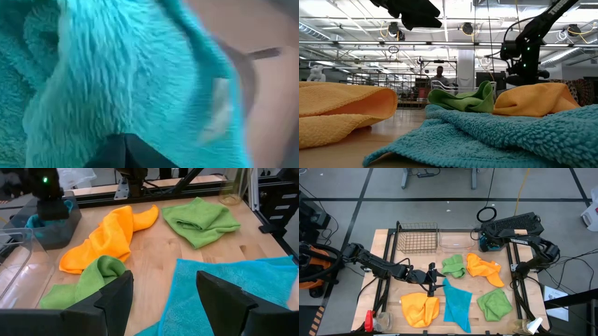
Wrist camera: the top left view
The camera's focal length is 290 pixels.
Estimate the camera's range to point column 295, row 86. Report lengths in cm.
21.2 centimeters
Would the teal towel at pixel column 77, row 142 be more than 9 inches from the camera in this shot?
no
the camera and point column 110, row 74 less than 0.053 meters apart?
no
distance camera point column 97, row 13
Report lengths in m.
0.101 meters
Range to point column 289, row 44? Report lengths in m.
0.211 meters
